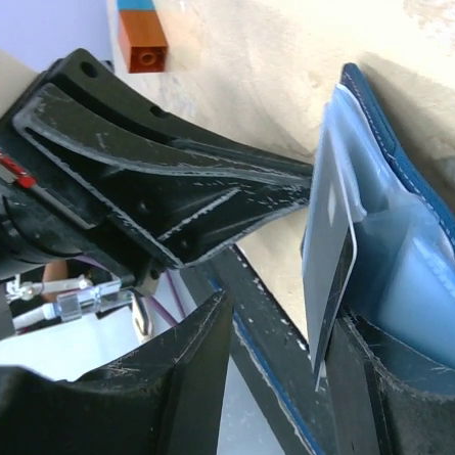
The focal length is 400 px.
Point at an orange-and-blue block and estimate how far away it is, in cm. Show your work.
Pixel: (140, 37)
Opposite edges: (118, 37), (164, 34)
Size in pixels = √((164 − 118)² + (37 − 34)²) = 46 px
Real size ≈ 3.9 cm
Distance from the camera = focal length × real size ÷ size in pixels = 400 × 3.9 ÷ 46 = 33.9 cm
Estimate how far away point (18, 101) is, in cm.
16.0
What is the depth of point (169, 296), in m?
0.54
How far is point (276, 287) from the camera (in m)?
0.26
